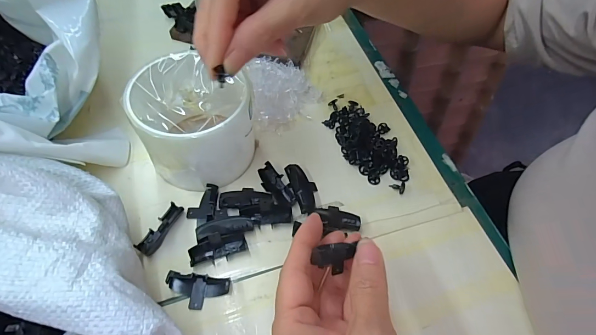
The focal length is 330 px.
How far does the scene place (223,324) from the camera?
21.9 centimetres

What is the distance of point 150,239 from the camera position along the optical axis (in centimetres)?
24.3

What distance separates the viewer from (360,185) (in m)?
0.28

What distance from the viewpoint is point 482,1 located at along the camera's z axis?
289mm

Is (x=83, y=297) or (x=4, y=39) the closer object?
(x=83, y=297)

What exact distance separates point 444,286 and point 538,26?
23.8 cm

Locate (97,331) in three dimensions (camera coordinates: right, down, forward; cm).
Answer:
(-9.4, 7.6, 15.3)

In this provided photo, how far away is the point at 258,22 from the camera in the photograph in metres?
0.19

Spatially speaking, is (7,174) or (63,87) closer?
(7,174)

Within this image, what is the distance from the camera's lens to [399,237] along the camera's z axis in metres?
0.26

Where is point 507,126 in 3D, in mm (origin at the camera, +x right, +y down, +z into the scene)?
(901, -178, 1407)

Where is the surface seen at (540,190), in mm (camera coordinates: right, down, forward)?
(185, 18, 250)

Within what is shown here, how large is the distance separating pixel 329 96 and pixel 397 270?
7.14 inches

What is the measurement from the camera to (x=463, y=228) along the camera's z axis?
26.7cm

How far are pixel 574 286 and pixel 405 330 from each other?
0.12m

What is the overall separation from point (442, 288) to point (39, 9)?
353 mm

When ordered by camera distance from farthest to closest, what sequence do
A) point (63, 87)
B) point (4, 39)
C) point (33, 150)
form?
point (4, 39)
point (63, 87)
point (33, 150)

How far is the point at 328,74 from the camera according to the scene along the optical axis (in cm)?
35.3

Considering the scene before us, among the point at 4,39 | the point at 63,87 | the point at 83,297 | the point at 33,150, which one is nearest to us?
the point at 83,297

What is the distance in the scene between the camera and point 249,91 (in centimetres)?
23.7

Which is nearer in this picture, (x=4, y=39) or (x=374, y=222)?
(x=374, y=222)

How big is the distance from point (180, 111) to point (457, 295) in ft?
0.77

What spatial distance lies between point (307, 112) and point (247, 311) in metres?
0.19
